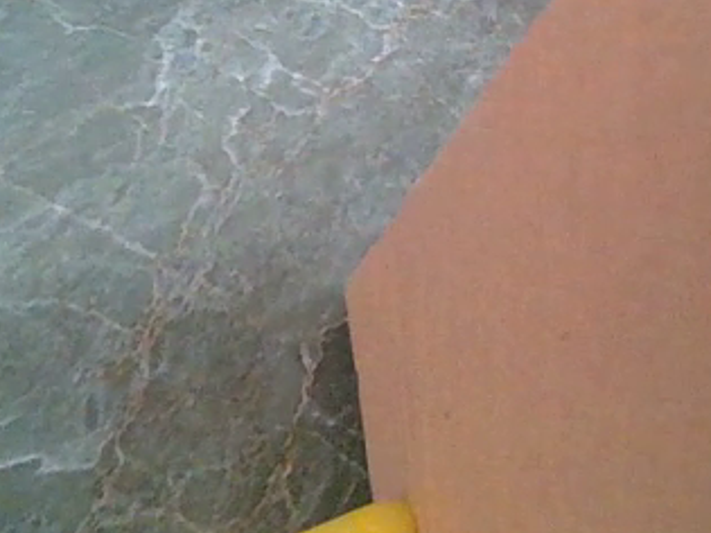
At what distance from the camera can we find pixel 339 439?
0.127 meters

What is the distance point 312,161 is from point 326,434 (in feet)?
0.127

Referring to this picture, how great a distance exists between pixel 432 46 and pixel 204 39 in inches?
1.40

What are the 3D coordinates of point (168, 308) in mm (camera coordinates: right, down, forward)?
(-25, 5, 122)

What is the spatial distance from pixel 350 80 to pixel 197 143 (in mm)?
25

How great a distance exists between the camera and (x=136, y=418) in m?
0.119

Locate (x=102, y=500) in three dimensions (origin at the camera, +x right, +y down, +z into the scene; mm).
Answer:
(-31, 29, 117)

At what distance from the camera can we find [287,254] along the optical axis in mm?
128

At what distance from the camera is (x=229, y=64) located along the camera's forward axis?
0.128 metres

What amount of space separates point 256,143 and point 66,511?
5.3 centimetres

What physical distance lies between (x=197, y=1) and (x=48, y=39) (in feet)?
0.069

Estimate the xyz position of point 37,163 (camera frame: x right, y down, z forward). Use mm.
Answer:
(-41, -14, 119)

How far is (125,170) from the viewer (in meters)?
0.122

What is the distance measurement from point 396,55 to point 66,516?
0.257 feet

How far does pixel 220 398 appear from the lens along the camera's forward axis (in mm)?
123

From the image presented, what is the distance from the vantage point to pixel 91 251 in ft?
0.393

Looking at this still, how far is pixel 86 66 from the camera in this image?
0.399 ft

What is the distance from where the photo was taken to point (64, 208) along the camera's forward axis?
0.119m
